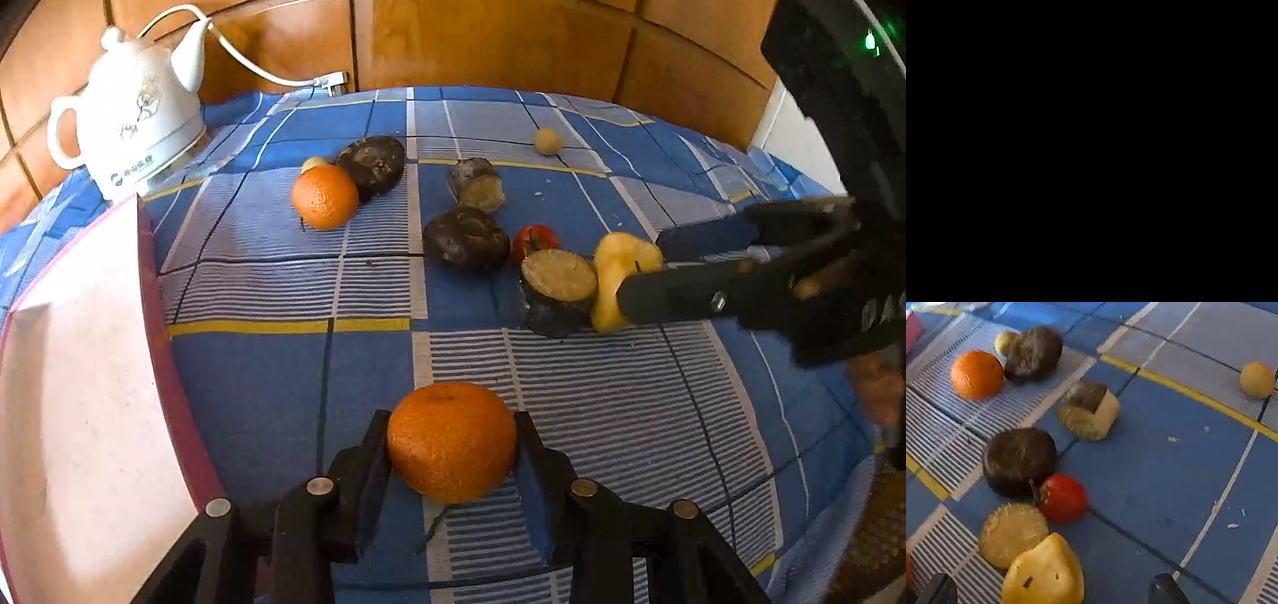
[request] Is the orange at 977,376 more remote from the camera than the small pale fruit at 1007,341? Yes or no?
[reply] No
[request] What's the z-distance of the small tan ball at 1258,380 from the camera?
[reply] Roughly 7.6 inches
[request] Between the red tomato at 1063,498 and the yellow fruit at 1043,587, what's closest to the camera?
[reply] The yellow fruit
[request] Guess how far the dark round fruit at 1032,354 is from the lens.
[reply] Roughly 8.6 inches
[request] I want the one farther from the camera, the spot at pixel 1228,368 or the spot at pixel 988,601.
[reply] The spot at pixel 1228,368
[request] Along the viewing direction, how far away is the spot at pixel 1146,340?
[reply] Roughly 9.9 inches
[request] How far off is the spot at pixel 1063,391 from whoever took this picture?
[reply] Roughly 9.0 inches
